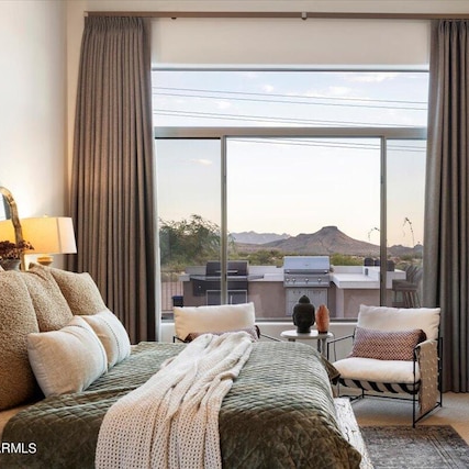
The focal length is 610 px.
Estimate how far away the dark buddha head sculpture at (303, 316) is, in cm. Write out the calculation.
Edges: (304, 294), (304, 334)
Physical size ≈ 31.6 cm
Size in pixels = 334 − 294 = 40 px
Depth = focal length × physical size ÷ size in pixels = 610 × 31.6 ÷ 40 = 481.9 cm
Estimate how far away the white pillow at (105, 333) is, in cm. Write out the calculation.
Edges: (97, 312), (123, 360)
Physical size ≈ 29.6 cm
Size in pixels = √((123 − 97)² + (360 − 312)²) = 55 px
Depth = focal length × physical size ÷ size in pixels = 610 × 29.6 ÷ 55 = 328.3 cm
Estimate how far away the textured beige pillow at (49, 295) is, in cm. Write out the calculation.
Edges: (37, 267), (58, 330)
Physical size ≈ 33.6 cm
Size in pixels = √((58 − 37)² + (330 − 267)²) = 66 px
Depth = focal length × physical size ÷ size in pixels = 610 × 33.6 ÷ 66 = 310.5 cm
